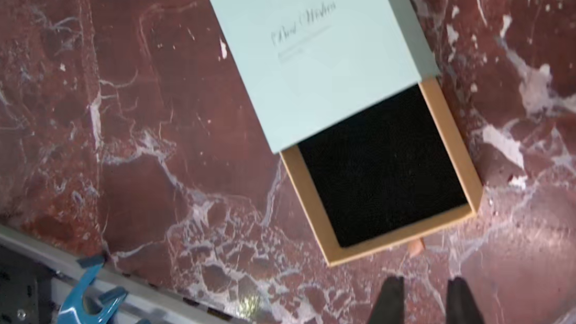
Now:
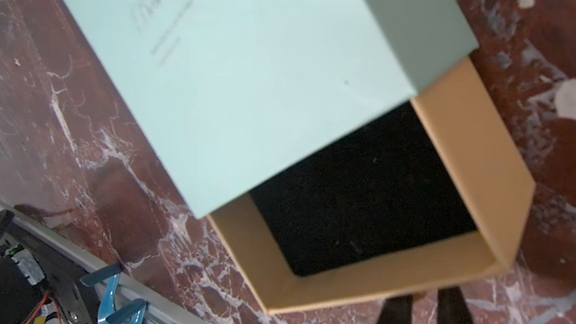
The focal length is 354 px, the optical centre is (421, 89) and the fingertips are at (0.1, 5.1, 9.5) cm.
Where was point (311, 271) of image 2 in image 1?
[354, 240]
